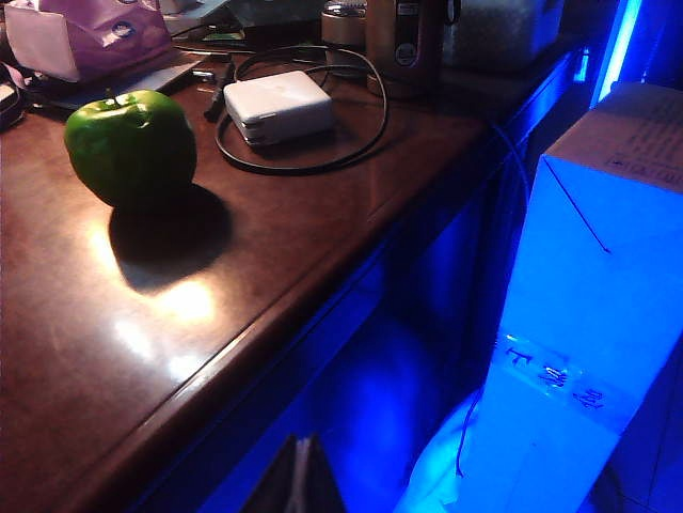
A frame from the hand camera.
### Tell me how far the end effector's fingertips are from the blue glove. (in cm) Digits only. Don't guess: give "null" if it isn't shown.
null

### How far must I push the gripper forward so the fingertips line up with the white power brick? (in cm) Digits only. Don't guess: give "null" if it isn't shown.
35.0

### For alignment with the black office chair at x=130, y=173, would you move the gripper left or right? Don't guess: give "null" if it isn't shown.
null

